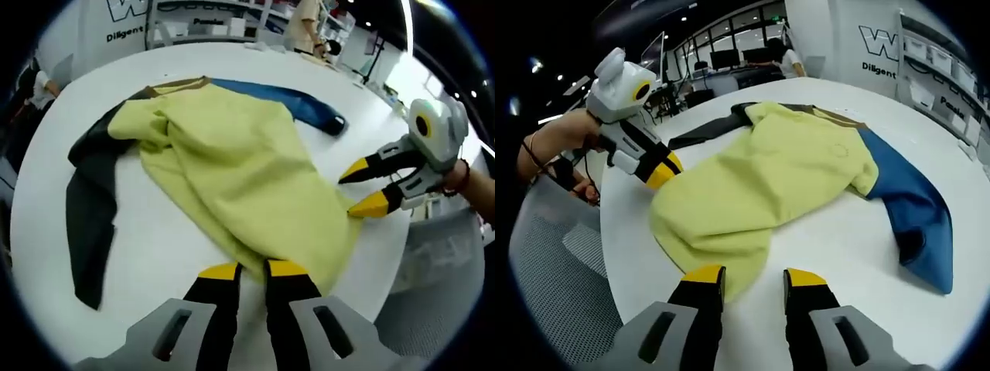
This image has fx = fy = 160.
### i need the depth for the surface at (769, 112)
I need it in mm.
The surface at (769, 112) sits about 266 millimeters away.

### i need the depth for the surface at (731, 216)
I need it in mm.
The surface at (731, 216) sits about 149 millimeters away.

### i need the depth for the surface at (729, 201)
I need it in mm.
The surface at (729, 201) sits about 162 millimeters away.

### i need the depth for the surface at (720, 75)
I need it in mm.
The surface at (720, 75) sits about 1779 millimeters away.

### i need the depth for the surface at (627, 253)
I need it in mm.
The surface at (627, 253) sits about 142 millimeters away.

### i need the depth for the surface at (736, 169)
I need it in mm.
The surface at (736, 169) sits about 182 millimeters away.

### is the surface at (639, 260) further away than 60 millimeters from cam
(yes/no)
Yes.

